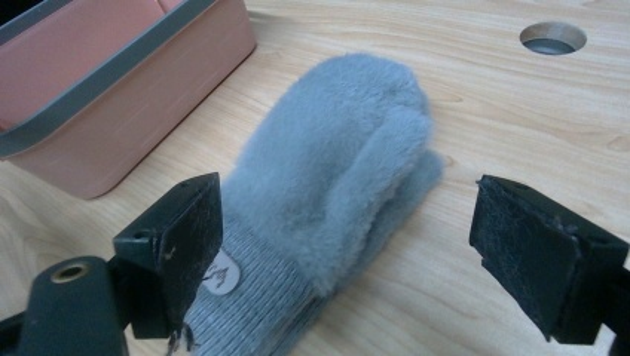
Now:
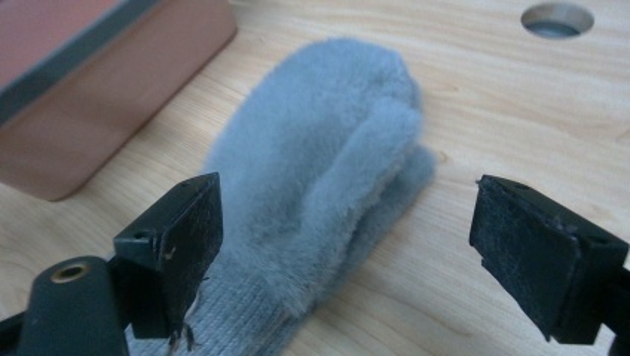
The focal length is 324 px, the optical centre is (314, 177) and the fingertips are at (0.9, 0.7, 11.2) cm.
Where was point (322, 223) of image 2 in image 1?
[345, 214]
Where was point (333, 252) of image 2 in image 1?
[355, 240]
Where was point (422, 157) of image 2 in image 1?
[431, 161]
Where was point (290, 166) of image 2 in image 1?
[317, 164]
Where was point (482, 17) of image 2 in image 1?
[484, 35]
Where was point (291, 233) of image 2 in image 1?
[318, 222]
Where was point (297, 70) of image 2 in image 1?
[320, 81]
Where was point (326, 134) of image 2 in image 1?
[347, 137]
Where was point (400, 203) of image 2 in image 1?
[412, 201]
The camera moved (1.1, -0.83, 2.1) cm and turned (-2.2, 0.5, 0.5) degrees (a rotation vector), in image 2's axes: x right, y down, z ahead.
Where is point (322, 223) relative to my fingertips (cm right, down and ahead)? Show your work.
In image 1: (345, 214)
Lens distortion: small
Without the rotation = (345, 214) rotated by (2.2, -0.5, -0.5) degrees = (342, 201)
Shift in y = 201 - 223 = -22 px
Pixels from centre = 201 - 177 = 24 px
Depth = (focal length * move down - pixels from centre * move ahead) / shift = (324 * (-0.83) - 24 * 2.1) / (-22) = (-268.92 - 50.4) / (-22) = -319.32 / (-22) = 14.5 cm
Right of the camera = (x - centre x) * depth / focal length = (322 - 314) * 14.5 / 324 = 0.4 cm
Down from the camera = (y - centre y) * depth / focal length = (223 - 177) * 14.5 / 324 = 2.1 cm
Offset = (right, down, depth) - fingertips = (0.4, 2.1, 14.5) - (0.9, 0.7, 11.2) = (-0.5, 1.4, 3.3) cm
Is that point where the fingertips would close? no
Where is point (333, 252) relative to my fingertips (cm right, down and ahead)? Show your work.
In image 1: (355, 240)
Lens distortion: small
Without the rotation = (355, 240) rotated by (2.2, -0.5, -0.5) degrees = (352, 227)
Shift in y = 227 - 252 = -25 px
Pixels from centre = 227 - 177 = 50 px
Depth = (focal length * move down - pixels from centre * move ahead) / shift = (324 * (-0.83) - 50 * 2.1) / (-25) = (-268.92 - 105) / (-25) = -373.92 / (-25) = 15.0 cm
Right of the camera = (x - centre x) * depth / focal length = (333 - 314) * 15.0 / 324 = 0.9 cm
Down from the camera = (y - centre y) * depth / focal length = (252 - 177) * 15.0 / 324 = 3.5 cm
Offset = (right, down, depth) - fingertips = (0.9, 3.5, 15.0) - (0.9, 0.7, 11.2) = (0.0, 2.8, 3.8) cm
Is that point where the fingertips would close? no
